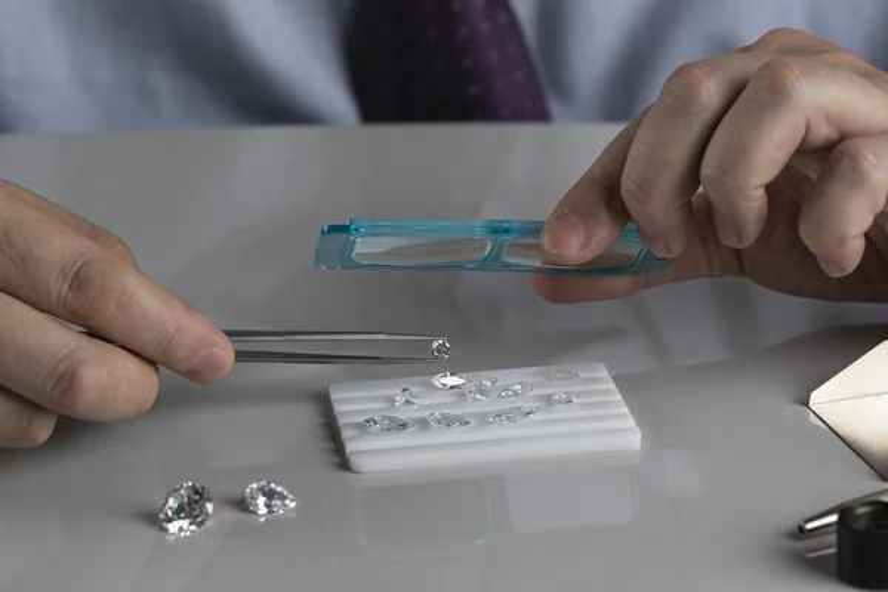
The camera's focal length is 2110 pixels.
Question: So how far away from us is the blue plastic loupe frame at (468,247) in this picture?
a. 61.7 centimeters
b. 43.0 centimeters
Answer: a

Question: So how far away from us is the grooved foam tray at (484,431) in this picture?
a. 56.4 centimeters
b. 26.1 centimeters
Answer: a

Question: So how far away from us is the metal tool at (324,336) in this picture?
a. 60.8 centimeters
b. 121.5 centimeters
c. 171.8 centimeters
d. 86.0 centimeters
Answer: a

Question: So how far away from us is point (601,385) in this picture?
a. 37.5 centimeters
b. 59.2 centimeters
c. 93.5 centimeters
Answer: b

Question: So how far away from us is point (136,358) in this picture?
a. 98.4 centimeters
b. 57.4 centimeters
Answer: b

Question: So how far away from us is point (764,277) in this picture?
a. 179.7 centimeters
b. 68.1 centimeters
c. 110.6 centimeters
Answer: b

